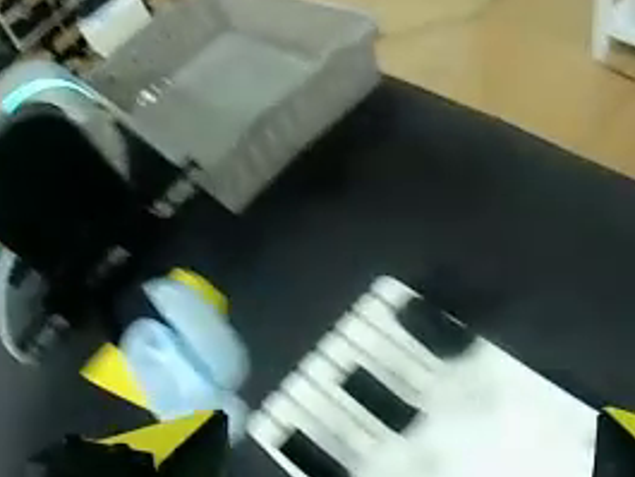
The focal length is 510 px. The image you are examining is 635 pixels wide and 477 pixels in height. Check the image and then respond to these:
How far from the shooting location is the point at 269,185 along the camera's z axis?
0.484 metres

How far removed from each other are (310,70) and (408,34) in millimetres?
1520

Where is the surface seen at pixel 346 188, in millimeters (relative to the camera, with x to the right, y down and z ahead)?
(25, -45, 451)

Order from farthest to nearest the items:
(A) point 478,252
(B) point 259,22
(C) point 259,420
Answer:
1. (B) point 259,22
2. (A) point 478,252
3. (C) point 259,420

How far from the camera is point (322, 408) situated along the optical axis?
0.339 metres

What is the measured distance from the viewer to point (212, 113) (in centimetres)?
58.8

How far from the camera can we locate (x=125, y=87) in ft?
2.113

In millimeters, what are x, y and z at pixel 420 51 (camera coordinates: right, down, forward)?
(347, -671, 1702)

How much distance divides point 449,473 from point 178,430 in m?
0.246

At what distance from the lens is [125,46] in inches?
24.10

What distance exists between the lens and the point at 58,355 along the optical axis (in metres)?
0.454

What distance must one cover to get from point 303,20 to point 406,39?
1350mm

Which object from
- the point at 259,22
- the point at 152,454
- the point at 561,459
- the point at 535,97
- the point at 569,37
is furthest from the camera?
the point at 569,37

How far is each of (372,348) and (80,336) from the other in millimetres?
295

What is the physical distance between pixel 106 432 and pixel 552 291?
0.383 meters

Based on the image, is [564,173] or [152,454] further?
[564,173]

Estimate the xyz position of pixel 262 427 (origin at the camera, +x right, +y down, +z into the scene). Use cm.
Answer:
(-4.4, 13.4, 34.6)

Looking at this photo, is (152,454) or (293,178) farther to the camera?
(293,178)

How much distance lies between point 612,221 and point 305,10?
39.9 cm

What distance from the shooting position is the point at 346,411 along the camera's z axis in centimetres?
33.3

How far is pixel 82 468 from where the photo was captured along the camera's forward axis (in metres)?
0.072

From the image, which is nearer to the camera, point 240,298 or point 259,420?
point 259,420

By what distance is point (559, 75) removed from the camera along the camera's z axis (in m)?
1.450
